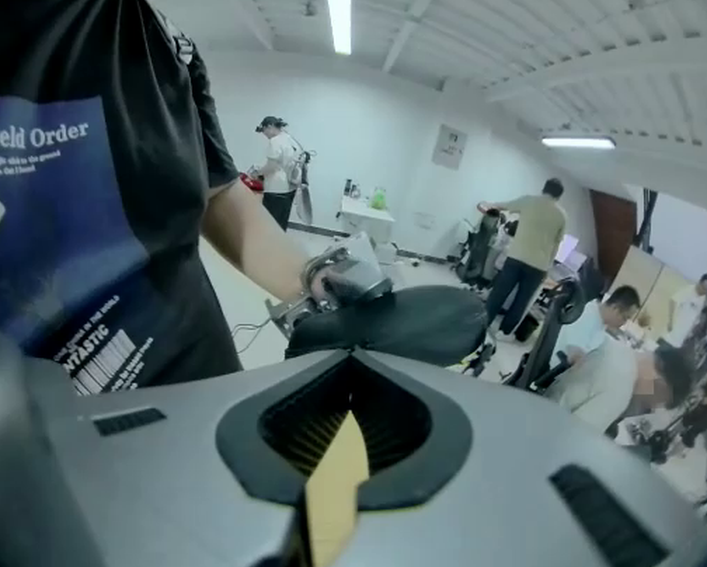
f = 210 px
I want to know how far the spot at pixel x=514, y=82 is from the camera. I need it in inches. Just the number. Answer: 58.6
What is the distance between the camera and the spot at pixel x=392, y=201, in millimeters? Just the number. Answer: 3118
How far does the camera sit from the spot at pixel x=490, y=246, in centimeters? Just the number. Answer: 205.6
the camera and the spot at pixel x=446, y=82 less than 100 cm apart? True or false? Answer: false
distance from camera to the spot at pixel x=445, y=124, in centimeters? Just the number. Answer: 245.2
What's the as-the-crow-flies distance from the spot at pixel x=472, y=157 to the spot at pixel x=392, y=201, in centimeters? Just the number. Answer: 150.7
